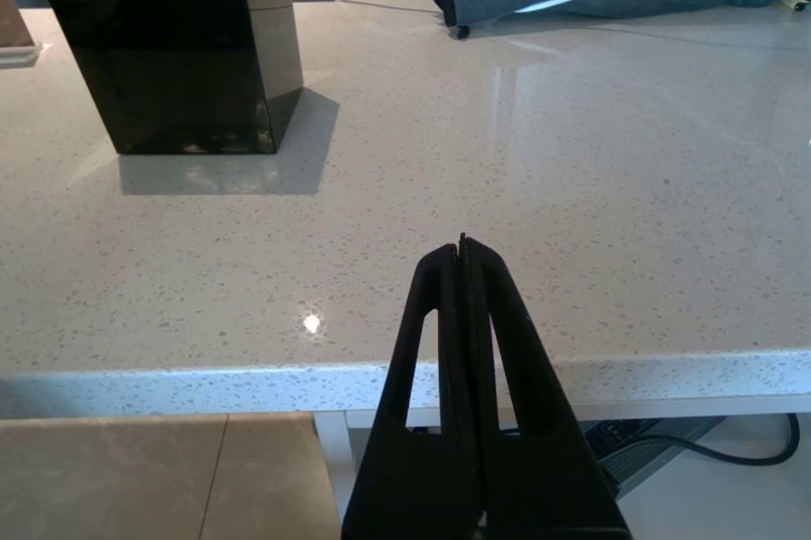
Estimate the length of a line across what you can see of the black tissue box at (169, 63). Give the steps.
Physical span ≈ 16.1 cm
Opposite edges: (77, 63), (300, 63)
Span in the image = 300 - 77 = 223 px
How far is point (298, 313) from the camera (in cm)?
28.7
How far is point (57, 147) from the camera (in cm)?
42.2
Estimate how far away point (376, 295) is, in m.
0.295
